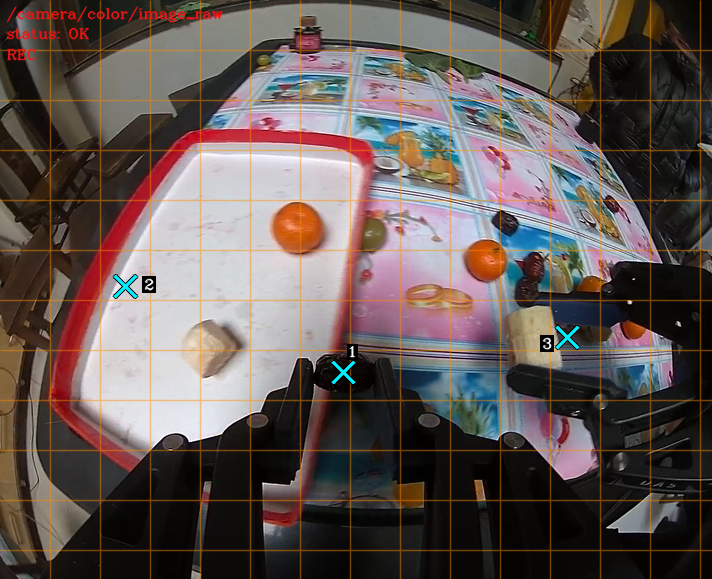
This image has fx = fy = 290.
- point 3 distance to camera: 8.0 inches
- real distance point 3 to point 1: 8.5 inches
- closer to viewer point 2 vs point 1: Point 1
